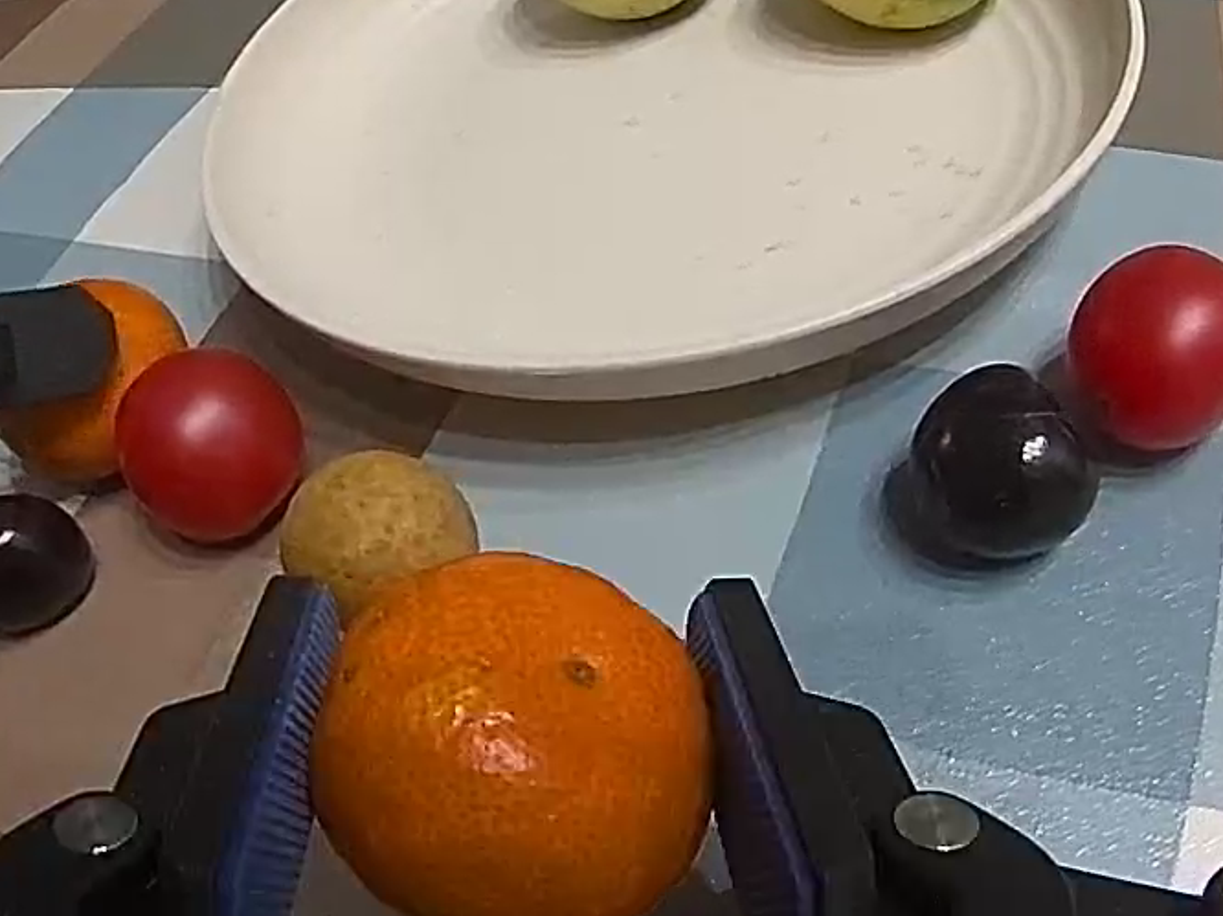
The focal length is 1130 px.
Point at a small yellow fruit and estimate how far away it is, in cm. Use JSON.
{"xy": [368, 522], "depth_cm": 15.6}
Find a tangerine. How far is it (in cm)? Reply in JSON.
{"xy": [511, 746], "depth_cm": 9.4}
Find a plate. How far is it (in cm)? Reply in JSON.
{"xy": [491, 189], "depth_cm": 23.7}
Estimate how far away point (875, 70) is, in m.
0.23
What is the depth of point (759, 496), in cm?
17.1
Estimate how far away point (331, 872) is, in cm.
14.6
